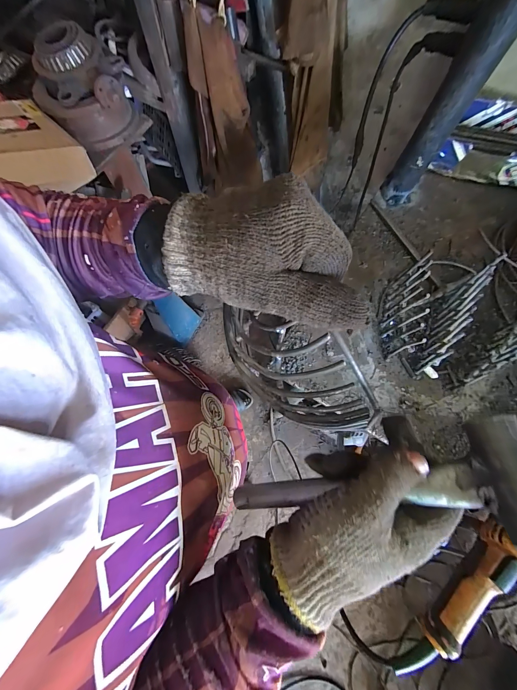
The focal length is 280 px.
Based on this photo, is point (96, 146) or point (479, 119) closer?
point (479, 119)

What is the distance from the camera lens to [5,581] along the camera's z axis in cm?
12.1

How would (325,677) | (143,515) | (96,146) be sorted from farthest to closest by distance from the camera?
(325,677) > (96,146) > (143,515)

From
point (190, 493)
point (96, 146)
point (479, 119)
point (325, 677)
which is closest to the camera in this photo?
point (190, 493)

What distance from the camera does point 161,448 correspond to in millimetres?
242

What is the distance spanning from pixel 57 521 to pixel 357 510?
0.17m

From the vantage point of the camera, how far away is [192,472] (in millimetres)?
261

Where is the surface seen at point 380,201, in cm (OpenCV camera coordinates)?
(23.4, -27.6, 53.6)

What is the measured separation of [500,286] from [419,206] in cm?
20.6

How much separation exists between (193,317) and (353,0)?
114.9cm

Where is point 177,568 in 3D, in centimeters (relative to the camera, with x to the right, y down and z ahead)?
(-6.6, 18.2, 22.7)

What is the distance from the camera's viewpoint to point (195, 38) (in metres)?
0.58

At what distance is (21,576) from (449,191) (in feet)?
2.50

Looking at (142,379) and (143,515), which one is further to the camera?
(142,379)

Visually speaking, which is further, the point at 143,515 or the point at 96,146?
the point at 96,146

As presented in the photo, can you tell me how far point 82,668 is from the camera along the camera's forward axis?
152mm

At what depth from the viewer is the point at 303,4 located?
2.064 ft

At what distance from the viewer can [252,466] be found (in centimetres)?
118.4

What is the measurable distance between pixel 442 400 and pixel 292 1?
898 mm

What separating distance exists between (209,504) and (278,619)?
0.11 metres

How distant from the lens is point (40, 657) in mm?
134

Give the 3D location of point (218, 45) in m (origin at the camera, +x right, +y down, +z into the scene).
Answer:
(-0.088, -0.658, 0.613)

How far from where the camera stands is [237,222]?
16.9 centimetres
